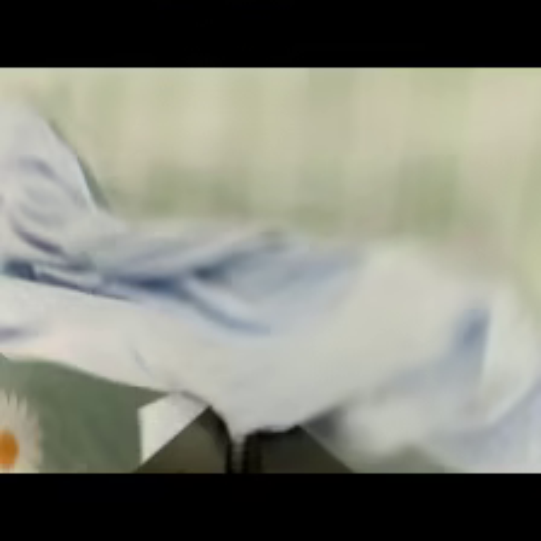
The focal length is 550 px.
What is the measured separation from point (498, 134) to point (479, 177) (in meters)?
0.03

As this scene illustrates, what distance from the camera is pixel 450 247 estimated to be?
0.35 meters

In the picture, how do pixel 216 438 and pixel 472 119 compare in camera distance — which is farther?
pixel 472 119

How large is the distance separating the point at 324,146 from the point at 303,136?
0.02 metres

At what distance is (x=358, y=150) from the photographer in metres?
0.38

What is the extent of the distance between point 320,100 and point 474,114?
104 millimetres

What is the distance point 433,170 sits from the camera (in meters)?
0.35

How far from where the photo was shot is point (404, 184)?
362mm

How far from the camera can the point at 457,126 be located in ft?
1.13

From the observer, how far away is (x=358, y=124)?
0.38m

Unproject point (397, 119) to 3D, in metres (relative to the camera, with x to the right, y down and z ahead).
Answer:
(0.106, -0.119, 0.363)

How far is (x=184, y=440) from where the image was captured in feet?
0.49

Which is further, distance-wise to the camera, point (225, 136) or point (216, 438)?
point (225, 136)

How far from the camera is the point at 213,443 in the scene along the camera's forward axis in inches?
5.81

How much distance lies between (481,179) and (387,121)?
7.3 cm

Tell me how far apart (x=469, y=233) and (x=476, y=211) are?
0.01m

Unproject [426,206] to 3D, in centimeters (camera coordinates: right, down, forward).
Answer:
(12.3, -6.0, 35.5)

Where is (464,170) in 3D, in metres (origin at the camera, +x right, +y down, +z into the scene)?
(0.142, -0.081, 0.343)

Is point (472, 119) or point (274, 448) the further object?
point (472, 119)

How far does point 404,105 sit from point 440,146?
0.122 ft

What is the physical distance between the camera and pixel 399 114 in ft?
1.19
